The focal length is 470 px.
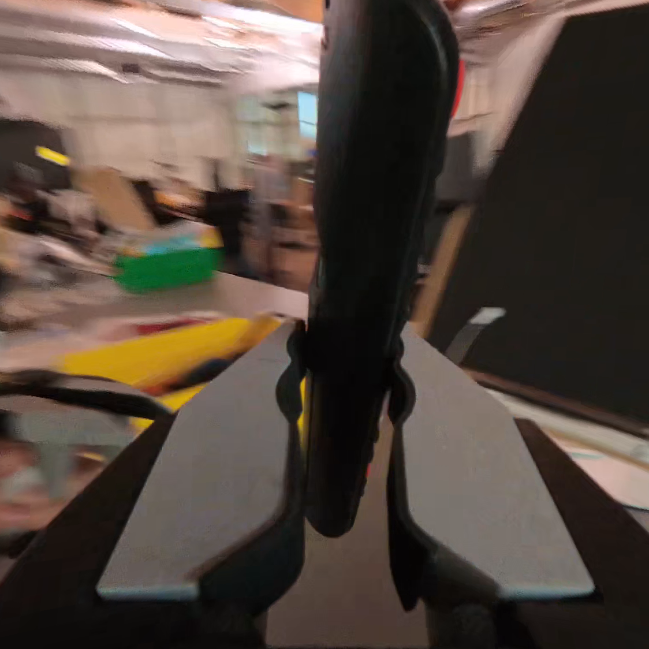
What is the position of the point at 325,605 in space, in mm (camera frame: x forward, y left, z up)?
(335, -1, -214)

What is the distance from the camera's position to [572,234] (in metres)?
0.46

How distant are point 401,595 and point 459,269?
1.134 ft

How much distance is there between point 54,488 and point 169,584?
10.29 inches

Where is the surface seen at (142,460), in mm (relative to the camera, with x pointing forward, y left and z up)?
(83, 32, -25)

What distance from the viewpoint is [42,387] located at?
321 mm

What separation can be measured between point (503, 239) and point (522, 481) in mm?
473

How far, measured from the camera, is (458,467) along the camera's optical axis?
0.08 meters

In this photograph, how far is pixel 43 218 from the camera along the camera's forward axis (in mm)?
4782

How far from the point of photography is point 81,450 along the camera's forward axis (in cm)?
33.2

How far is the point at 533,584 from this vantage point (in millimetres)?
60

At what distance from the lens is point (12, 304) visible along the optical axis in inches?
51.44

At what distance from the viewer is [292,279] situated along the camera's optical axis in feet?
16.66

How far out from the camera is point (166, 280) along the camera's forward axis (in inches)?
56.08

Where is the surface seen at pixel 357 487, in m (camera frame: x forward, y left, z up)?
(0.139, -0.010, -0.051)
